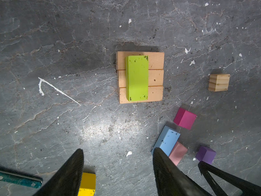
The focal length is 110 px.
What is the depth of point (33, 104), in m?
0.164
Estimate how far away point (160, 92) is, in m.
0.185
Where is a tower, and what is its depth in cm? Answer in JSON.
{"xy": [139, 77], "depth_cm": 15.8}
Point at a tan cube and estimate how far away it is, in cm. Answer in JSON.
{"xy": [218, 82], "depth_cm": 20.5}
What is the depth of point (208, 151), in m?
0.235
